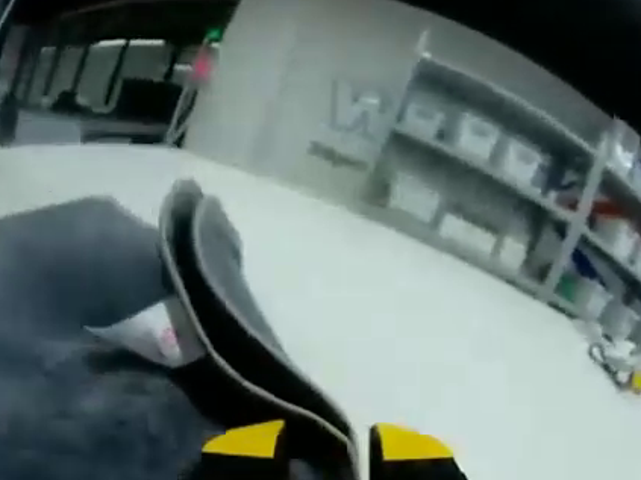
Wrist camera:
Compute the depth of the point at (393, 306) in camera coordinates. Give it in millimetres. That's 375 millimetres.
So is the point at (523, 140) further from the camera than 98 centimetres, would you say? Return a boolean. True
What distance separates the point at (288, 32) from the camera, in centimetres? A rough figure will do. Estimated at 230 centimetres.
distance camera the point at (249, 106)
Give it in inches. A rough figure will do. 98 inches.
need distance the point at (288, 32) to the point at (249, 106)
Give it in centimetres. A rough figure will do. I get 74 centimetres.
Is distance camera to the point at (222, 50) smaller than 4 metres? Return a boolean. True
